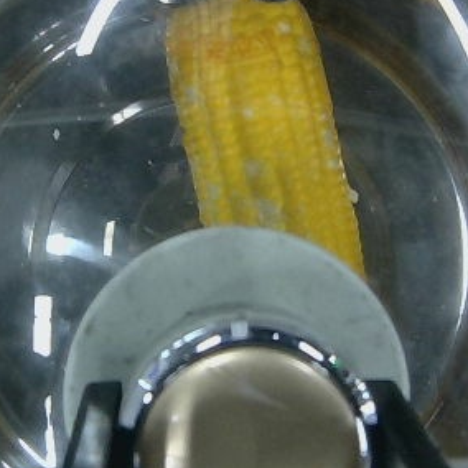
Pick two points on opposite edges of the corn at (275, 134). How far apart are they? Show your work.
Physical size ≈ 4.6 cm
Edges: (188, 154), (333, 122)
Size in pixels = √((333 − 188)² + (154 − 122)²) = 148 px
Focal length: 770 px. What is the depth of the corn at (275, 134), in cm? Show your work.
Depth = focal length × physical size ÷ size in pixels = 770 × 4.6 ÷ 148 = 23.9 cm
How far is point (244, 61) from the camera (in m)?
0.226
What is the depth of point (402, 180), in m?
0.283
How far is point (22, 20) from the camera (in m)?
0.230
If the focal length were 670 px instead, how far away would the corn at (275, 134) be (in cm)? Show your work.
Depth = focal length × physical size ÷ size in pixels = 670 × 4.6 ÷ 148 = 20.8 cm
